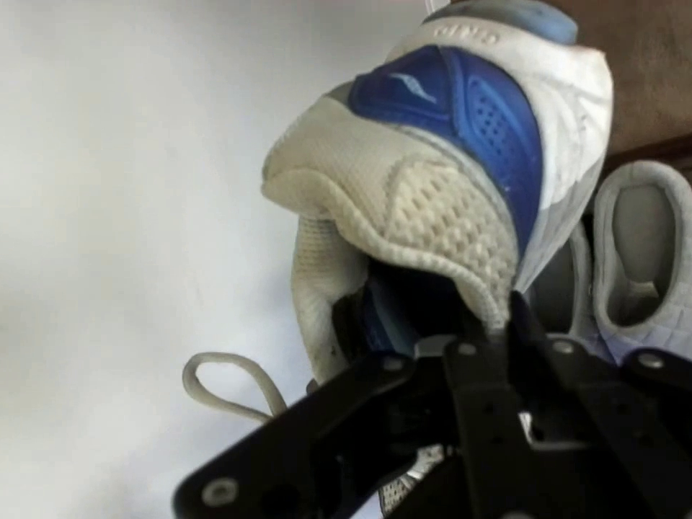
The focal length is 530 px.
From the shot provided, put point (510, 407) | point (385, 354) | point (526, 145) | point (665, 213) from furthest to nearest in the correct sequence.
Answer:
point (665, 213) > point (526, 145) > point (385, 354) > point (510, 407)

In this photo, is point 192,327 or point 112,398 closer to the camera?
point 112,398

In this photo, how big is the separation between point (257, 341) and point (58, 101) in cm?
46.1

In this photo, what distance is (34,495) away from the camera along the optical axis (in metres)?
0.70

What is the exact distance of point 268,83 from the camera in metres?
1.00

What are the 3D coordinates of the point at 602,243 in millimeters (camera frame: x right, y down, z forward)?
(241, -15, 477)

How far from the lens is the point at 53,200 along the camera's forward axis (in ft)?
2.44

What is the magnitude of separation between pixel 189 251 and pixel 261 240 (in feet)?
0.44

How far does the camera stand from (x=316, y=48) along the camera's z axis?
108.5 cm

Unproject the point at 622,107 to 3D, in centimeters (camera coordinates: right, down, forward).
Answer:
(62.4, -34.5, 114.7)

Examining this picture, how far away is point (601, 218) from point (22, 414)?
0.72m

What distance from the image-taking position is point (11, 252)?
0.71 meters

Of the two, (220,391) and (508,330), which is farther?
(220,391)

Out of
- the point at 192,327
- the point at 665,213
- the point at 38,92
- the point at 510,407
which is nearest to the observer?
the point at 510,407

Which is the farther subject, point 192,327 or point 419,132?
point 192,327

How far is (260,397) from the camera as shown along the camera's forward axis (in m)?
0.92

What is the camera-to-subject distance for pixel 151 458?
79.6 centimetres

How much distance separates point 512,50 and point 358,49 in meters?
1.09

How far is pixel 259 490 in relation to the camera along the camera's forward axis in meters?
0.09

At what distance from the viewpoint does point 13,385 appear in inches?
27.31

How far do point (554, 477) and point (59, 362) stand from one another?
0.77 metres

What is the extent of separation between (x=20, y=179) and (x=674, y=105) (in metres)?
1.19

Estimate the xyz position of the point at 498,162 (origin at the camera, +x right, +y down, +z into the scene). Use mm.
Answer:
(41, -26, 140)
